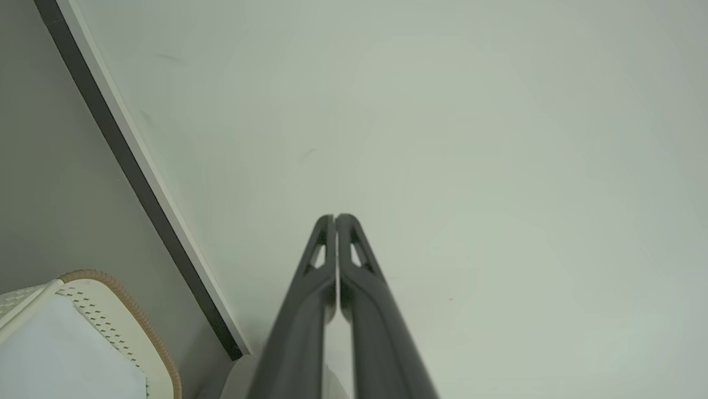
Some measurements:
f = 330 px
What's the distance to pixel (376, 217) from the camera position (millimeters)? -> approximately 657 millimeters
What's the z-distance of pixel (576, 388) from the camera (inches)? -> approximately 34.5 inches
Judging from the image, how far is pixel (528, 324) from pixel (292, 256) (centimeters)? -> approximately 57.0 centimeters
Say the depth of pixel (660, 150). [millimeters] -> approximately 578 millimeters
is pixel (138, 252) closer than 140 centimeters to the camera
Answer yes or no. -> yes
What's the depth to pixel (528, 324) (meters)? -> approximately 0.776 meters
